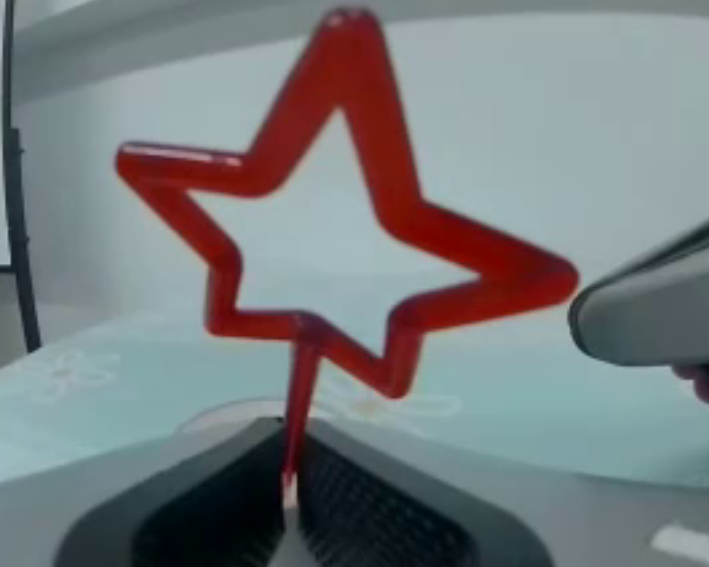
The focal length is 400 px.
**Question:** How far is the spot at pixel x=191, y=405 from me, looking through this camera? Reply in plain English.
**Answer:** The camera sees the spot at pixel x=191, y=405 at a depth of 38.0 cm.

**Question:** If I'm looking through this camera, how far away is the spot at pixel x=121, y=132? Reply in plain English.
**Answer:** The spot at pixel x=121, y=132 appears at a camera distance of 94.9 cm.

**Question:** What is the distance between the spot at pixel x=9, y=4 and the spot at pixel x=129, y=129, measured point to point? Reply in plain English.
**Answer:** The direct distance between the spot at pixel x=9, y=4 and the spot at pixel x=129, y=129 works out to 45.6 cm.

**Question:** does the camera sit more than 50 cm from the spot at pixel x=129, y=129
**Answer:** yep

